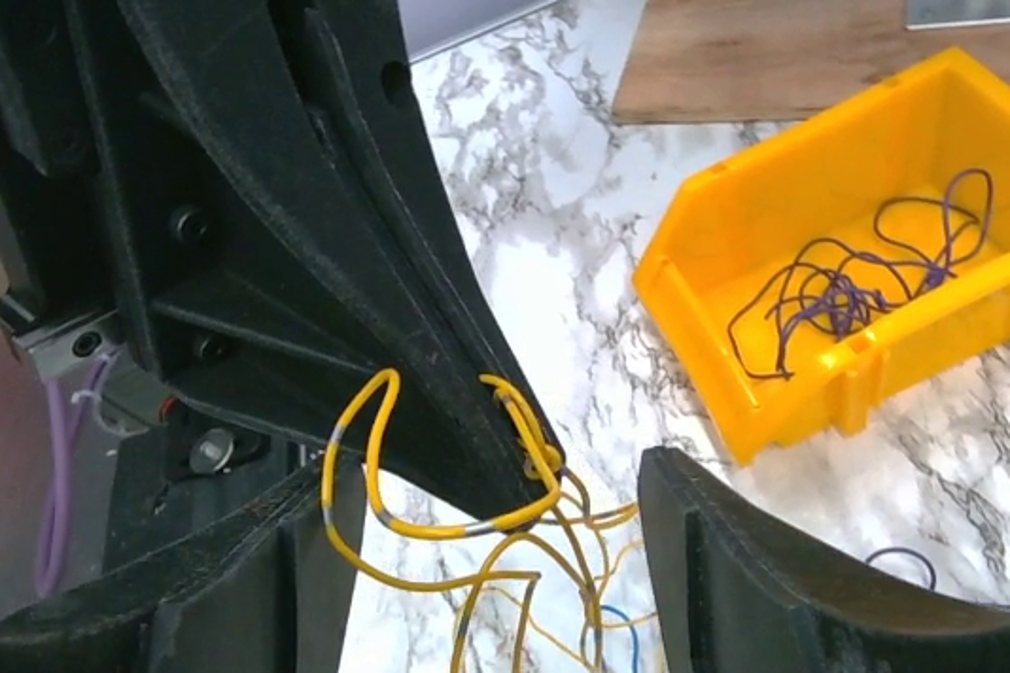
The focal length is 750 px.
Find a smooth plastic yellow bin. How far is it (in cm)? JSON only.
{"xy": [795, 392], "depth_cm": 29.1}
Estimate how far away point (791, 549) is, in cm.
9.0
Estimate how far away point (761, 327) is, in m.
0.38
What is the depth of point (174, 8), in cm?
9.6
